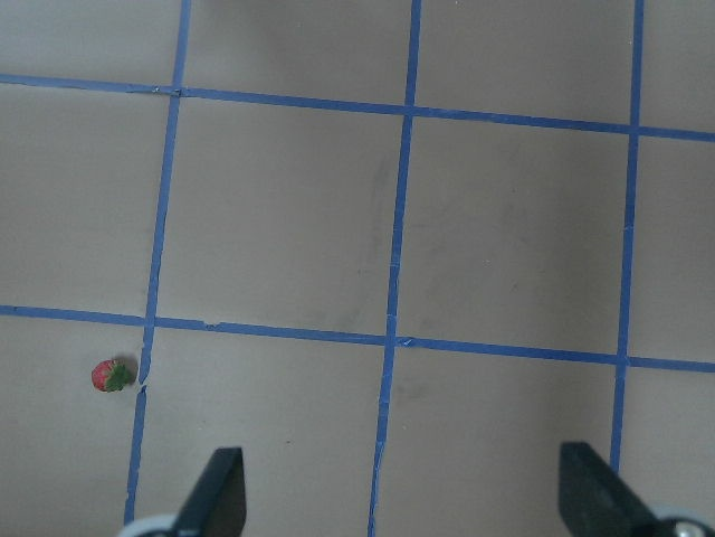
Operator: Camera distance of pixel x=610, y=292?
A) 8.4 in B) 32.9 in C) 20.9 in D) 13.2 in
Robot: C
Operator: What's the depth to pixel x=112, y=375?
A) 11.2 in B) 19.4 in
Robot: B
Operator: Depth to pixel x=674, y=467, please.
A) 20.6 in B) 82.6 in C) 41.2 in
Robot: A
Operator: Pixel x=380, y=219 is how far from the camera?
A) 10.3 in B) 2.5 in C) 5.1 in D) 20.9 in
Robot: D
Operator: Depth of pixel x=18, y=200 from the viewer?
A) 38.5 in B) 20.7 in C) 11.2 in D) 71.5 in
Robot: B
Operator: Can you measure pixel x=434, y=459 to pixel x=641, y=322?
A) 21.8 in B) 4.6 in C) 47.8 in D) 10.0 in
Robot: D
